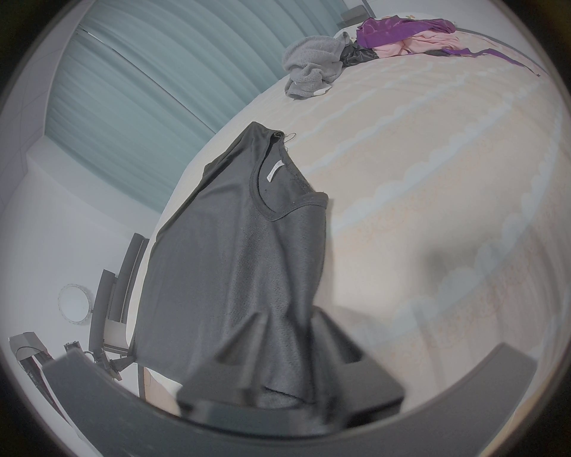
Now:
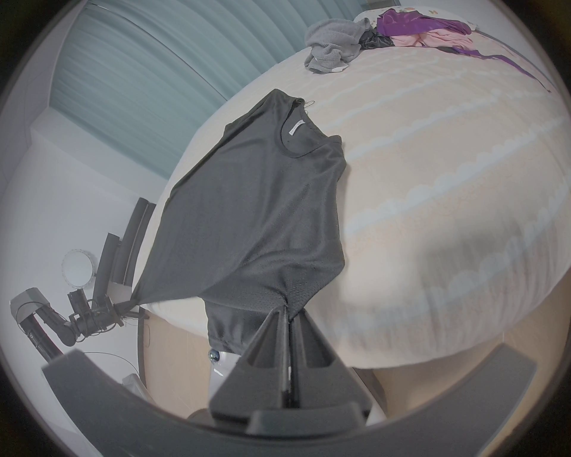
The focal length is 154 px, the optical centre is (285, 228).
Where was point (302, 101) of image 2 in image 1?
[282, 134]
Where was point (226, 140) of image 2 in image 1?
[205, 183]
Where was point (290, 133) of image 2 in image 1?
[268, 178]
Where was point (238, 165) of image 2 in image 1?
[212, 220]
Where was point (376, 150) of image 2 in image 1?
[385, 206]
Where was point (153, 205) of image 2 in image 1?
[147, 242]
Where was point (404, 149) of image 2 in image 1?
[426, 202]
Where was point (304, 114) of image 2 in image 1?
[284, 152]
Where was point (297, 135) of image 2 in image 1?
[276, 182]
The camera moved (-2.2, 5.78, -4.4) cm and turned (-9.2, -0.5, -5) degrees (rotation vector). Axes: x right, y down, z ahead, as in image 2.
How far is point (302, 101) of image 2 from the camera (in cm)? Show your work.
Same point in image 1: (282, 134)
Lens distortion: too large to triangulate
Estimated depth ≈ 24.9 cm
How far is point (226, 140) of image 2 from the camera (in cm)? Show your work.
Same point in image 1: (205, 183)
Lens distortion: too large to triangulate
Estimated depth ≈ 37.8 cm
